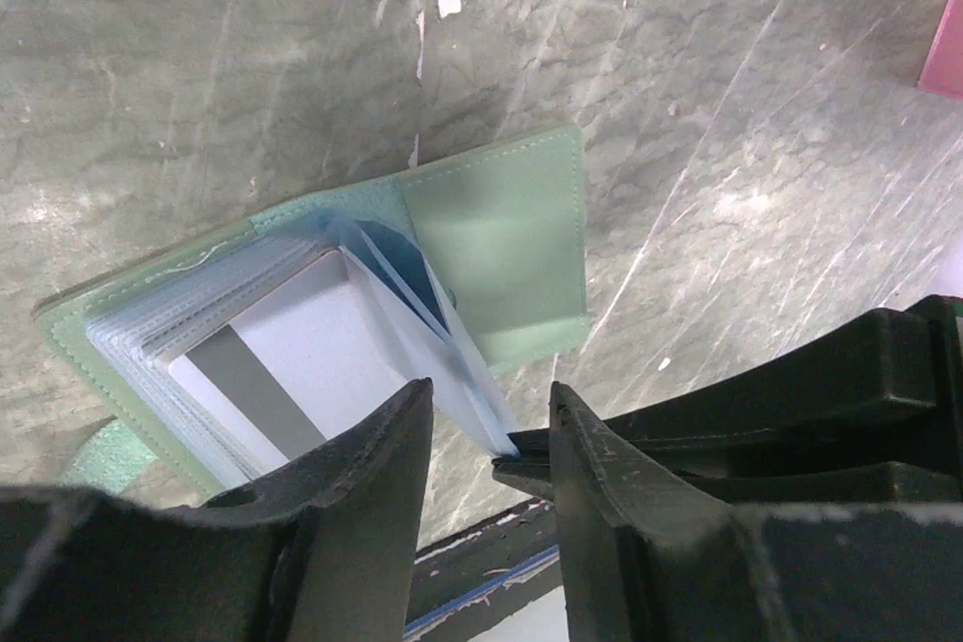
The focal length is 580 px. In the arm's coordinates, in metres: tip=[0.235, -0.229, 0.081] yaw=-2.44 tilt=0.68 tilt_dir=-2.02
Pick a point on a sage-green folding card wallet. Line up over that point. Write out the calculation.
Sage-green folding card wallet: at (488, 206)
Where the gripper would land: (401, 305)
Gap right in the image ≈ 0.047 m
Gap up in the image ≈ 0.014 m
Image right, in the arm's axes = (cos(yaw), sin(yaw)) = (cos(-2.44), sin(-2.44)) = (-0.764, -0.645)
Image up, in the arm's axes = (-sin(yaw), cos(yaw)) = (0.645, -0.764)
Move = gap right × image right + gap up × image up = 0.047 × (-0.764, -0.645) + 0.014 × (0.645, -0.764) = (-0.027, -0.041) m
Goal = tip + move = (0.235, -0.229) + (-0.027, -0.041) = (0.208, -0.270) m
Distance to move = √((-0.027)² + (-0.041)²) = 0.049 m
Lined up already (within 0.02 m)? 0.049 ≥ 0.02, so no
